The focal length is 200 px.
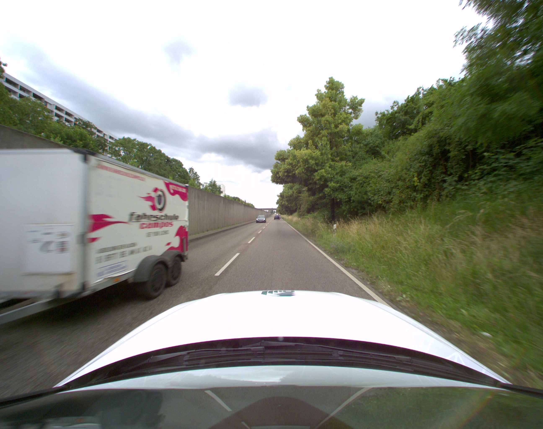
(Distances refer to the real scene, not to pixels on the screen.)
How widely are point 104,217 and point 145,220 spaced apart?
62 cm

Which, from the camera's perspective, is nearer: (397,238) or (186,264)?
(186,264)

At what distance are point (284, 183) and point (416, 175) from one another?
9.90 metres

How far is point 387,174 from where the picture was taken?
941 cm

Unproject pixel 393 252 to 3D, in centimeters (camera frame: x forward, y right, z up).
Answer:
(535, 310, -102)

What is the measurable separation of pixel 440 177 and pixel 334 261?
230 inches

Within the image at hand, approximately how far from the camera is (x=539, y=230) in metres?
3.62

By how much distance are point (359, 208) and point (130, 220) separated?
11.1 metres

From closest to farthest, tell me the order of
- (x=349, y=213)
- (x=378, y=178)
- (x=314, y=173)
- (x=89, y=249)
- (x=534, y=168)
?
1. (x=89, y=249)
2. (x=534, y=168)
3. (x=378, y=178)
4. (x=314, y=173)
5. (x=349, y=213)

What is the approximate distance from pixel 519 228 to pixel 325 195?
32.2ft

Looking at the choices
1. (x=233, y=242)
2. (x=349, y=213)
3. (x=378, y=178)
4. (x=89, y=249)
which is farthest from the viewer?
(x=349, y=213)

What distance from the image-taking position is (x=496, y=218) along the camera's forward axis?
14.9 feet

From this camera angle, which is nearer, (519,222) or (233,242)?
(519,222)

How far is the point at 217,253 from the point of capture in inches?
321

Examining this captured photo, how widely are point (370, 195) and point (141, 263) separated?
10.3 metres

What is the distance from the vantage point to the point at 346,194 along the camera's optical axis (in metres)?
12.3

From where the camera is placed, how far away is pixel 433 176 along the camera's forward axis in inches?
309

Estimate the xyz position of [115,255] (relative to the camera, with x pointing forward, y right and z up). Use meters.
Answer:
(3.41, -2.68, -0.69)

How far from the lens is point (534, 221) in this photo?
4.01 m

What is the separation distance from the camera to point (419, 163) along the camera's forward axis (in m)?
8.30

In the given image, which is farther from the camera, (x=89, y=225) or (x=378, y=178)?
(x=378, y=178)

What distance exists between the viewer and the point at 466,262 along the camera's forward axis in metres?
3.65

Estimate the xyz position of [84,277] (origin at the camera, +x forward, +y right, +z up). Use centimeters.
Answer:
(337, -317, -104)
